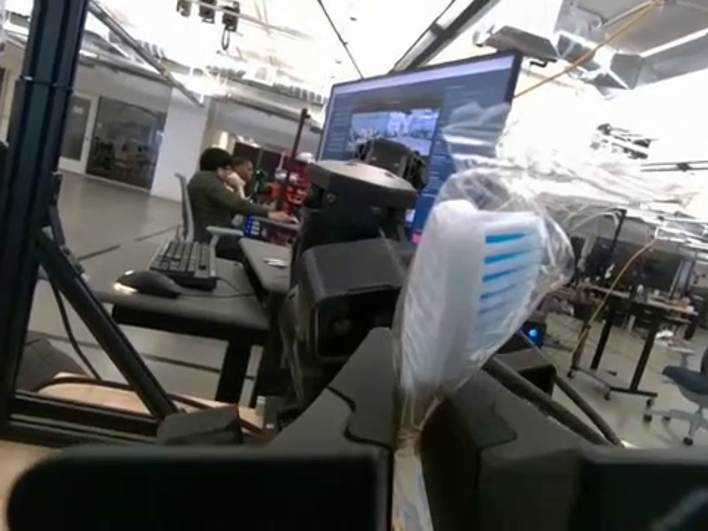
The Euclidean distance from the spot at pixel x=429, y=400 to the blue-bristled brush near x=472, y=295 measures 1.9 centimetres.
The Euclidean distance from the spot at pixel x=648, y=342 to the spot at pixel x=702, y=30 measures 276.2 centimetres.
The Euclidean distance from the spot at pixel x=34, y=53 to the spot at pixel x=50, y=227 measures 17.0 centimetres.
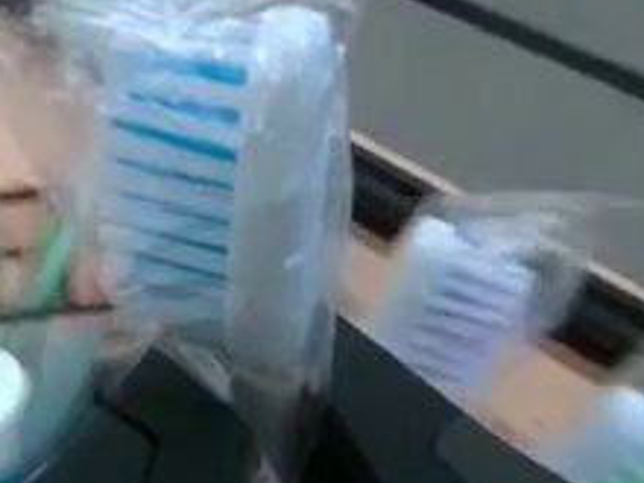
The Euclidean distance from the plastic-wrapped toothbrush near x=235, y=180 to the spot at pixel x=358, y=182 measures 30.4 centimetres.
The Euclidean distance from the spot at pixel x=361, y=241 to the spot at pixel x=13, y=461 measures 20.5 centimetres.
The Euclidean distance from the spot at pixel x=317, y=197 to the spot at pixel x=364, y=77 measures 179.4 centimetres.
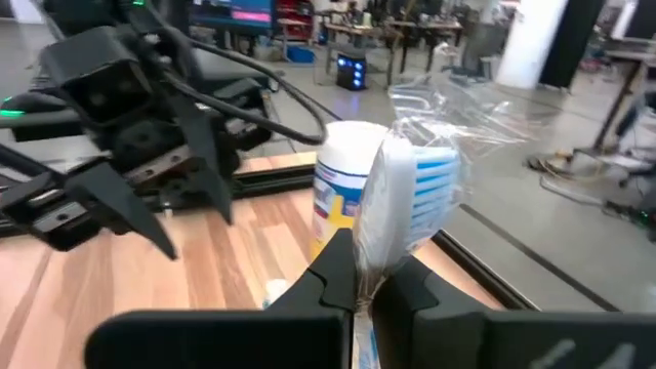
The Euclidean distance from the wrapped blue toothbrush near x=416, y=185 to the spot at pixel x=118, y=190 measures 20.5 centimetres.
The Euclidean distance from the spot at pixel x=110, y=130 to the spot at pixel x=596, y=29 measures 677.9 centimetres.
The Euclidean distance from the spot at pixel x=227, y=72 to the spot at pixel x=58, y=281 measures 79.9 centimetres.
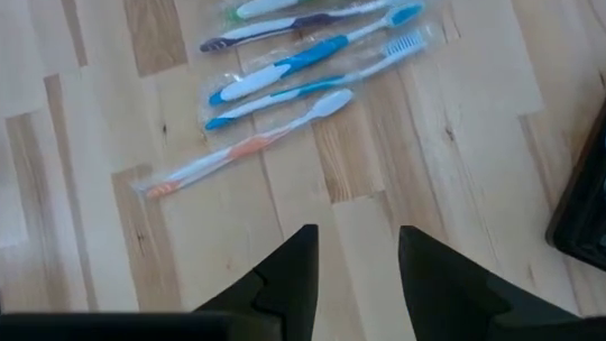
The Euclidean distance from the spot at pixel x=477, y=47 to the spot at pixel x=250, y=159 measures 19.9 centimetres.
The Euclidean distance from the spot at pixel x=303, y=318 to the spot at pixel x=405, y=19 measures 27.1 centimetres.
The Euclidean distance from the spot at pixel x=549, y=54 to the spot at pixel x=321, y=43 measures 17.5 centimetres.
